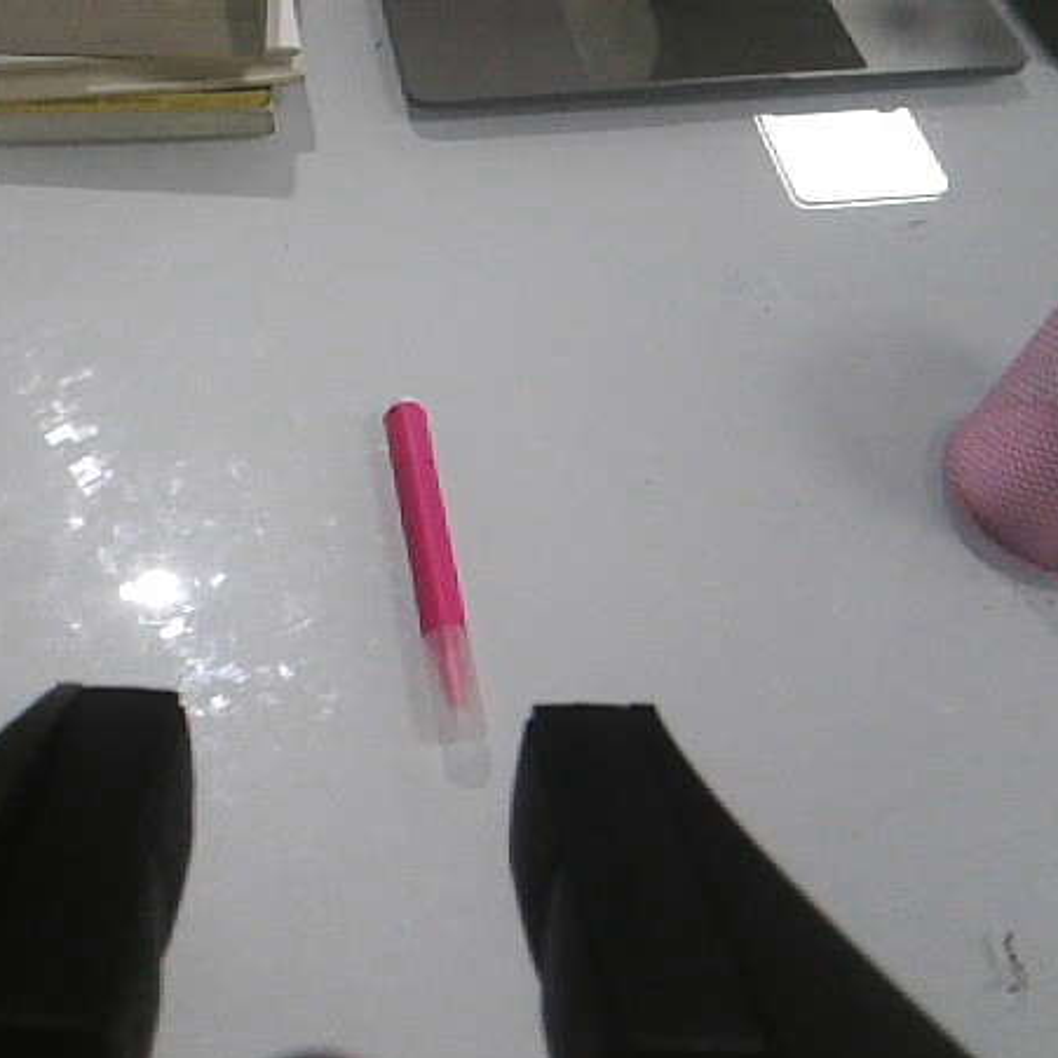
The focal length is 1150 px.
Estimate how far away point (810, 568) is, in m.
0.407
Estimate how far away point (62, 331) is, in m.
0.455
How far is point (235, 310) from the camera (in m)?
0.464
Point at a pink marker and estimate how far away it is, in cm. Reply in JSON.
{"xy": [423, 514], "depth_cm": 39.7}
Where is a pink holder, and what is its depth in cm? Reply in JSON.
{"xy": [1033, 456], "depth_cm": 38.7}
